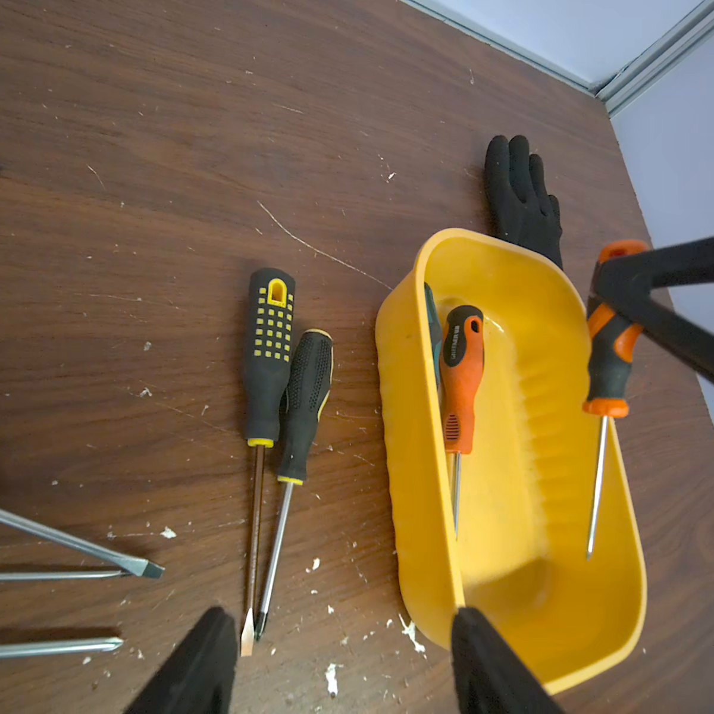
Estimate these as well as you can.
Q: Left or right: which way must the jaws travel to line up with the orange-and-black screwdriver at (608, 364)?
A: Right
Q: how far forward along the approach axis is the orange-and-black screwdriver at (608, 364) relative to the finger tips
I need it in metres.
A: 0.116 m
